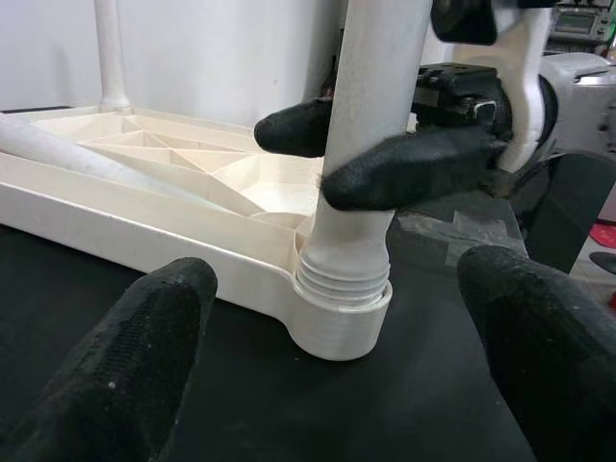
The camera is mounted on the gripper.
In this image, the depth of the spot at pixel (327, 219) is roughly 18.6cm.
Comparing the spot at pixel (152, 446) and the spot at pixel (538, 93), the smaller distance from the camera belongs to the spot at pixel (152, 446).
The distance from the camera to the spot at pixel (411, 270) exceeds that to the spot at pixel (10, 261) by 6.5cm.
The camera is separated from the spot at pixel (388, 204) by 14.6cm.
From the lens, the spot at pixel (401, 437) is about 18.1cm away.
